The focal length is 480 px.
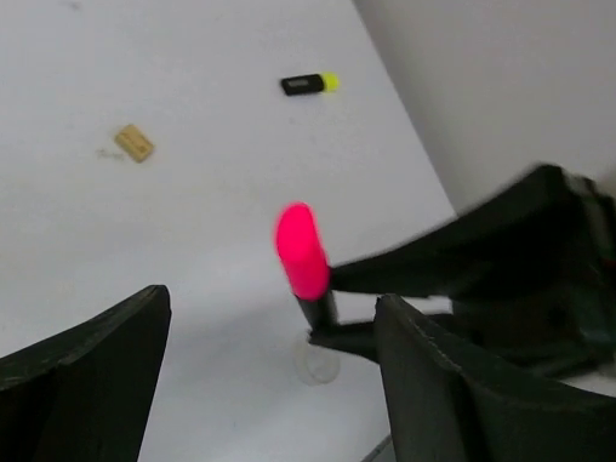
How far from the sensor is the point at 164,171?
47.5 centimetres

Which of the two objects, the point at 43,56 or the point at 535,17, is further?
the point at 535,17

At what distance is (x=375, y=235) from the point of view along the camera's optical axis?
2.156 feet

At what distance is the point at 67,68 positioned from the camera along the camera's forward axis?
1.460 ft

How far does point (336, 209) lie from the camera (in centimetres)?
62.6

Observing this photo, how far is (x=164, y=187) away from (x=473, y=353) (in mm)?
419

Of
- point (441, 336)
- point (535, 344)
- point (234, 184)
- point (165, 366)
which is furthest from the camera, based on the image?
point (234, 184)

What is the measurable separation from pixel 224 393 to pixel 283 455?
0.085 meters

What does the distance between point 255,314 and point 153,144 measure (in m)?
0.201

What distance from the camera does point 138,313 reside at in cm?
11.7

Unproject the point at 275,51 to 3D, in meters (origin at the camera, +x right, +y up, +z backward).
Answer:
(-0.045, 0.248, -0.663)

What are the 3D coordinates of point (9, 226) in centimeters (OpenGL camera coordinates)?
(-23.5, 0.4, -36.2)

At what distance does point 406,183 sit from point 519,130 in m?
0.205

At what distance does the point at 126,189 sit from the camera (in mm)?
440

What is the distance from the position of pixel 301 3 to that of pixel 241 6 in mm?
138

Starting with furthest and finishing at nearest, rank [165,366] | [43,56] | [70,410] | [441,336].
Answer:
[43,56]
[165,366]
[441,336]
[70,410]

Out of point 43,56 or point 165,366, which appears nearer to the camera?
point 165,366

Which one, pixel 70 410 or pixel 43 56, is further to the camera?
pixel 43 56

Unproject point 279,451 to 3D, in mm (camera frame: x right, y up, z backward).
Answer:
(-27, -210, -445)

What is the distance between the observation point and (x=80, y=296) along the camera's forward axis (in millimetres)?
378

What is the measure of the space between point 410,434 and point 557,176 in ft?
0.417

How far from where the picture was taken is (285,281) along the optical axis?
52.5 centimetres

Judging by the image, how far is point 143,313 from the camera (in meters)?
0.121
